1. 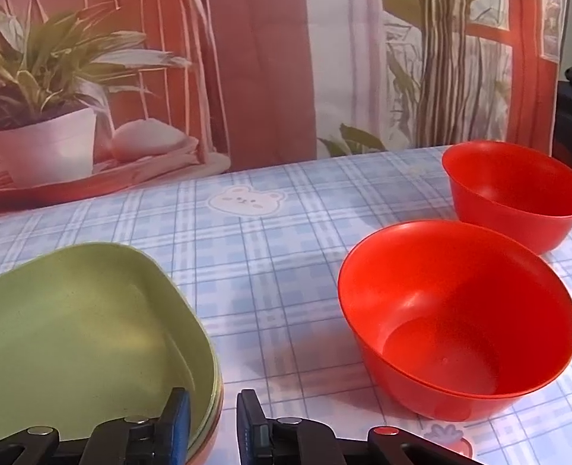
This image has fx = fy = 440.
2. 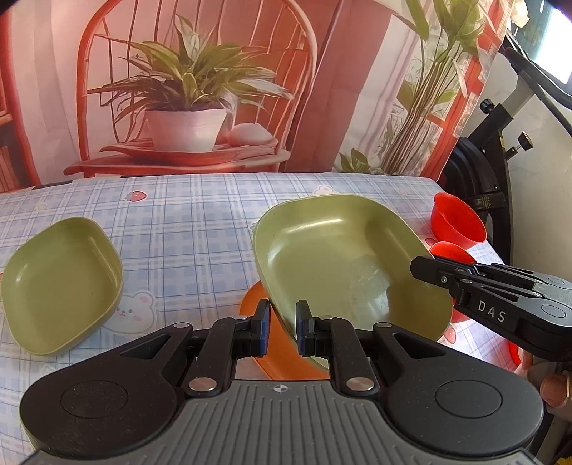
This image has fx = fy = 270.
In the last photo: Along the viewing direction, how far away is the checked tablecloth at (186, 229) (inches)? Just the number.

12.3

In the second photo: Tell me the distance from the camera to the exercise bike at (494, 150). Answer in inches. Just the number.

23.5

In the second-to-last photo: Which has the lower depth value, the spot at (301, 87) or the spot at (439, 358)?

spot at (439, 358)

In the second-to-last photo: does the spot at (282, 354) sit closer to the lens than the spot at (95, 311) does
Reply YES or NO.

NO

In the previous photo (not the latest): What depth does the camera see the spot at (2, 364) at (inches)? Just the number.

6.5

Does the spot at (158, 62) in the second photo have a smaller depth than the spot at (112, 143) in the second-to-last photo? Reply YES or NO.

YES

